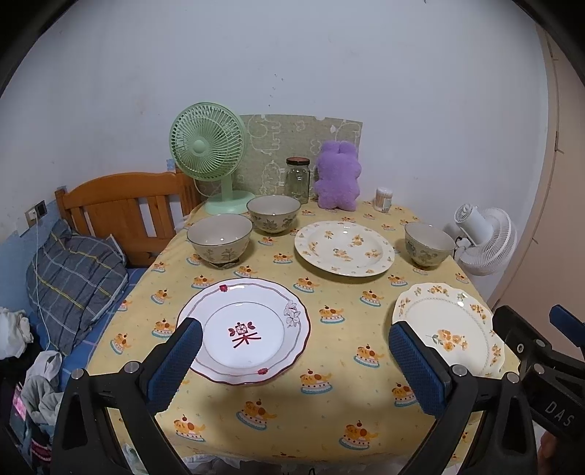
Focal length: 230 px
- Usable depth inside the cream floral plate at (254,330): 27 mm
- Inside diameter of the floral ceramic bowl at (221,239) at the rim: 115 mm
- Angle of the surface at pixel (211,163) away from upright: 20 degrees
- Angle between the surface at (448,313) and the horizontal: 16 degrees
